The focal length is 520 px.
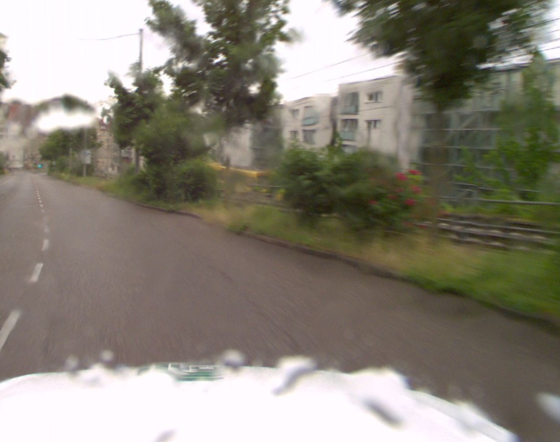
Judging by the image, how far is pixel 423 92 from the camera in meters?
8.09

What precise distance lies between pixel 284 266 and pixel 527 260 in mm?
3114

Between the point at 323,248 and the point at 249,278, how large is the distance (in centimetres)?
228

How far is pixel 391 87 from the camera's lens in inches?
1999

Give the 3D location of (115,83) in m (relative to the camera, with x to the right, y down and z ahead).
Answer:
(-8.12, -6.63, 23.78)

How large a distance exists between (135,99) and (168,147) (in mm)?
4275

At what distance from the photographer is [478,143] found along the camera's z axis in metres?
41.5

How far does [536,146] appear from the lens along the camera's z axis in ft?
113

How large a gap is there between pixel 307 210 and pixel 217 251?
2.47 m

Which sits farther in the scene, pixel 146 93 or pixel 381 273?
pixel 146 93

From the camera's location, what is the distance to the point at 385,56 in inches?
291

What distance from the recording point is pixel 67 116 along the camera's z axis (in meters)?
56.2

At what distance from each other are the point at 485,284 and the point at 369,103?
48550 mm

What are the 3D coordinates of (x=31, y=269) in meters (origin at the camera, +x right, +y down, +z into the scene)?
(-3.98, 0.79, 7.70)

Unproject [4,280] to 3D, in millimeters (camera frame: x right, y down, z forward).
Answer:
(-4016, 879, 6978)

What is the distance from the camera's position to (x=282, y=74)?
1415 cm

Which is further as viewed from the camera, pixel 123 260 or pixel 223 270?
pixel 123 260

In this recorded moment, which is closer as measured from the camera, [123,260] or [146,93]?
[123,260]

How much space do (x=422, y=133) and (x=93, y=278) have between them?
140 ft

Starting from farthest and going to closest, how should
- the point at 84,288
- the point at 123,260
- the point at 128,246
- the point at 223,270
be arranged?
the point at 128,246 > the point at 123,260 > the point at 223,270 > the point at 84,288

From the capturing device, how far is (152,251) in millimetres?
9593

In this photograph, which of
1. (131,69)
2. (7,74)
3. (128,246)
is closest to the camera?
(128,246)

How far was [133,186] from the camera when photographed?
2715cm
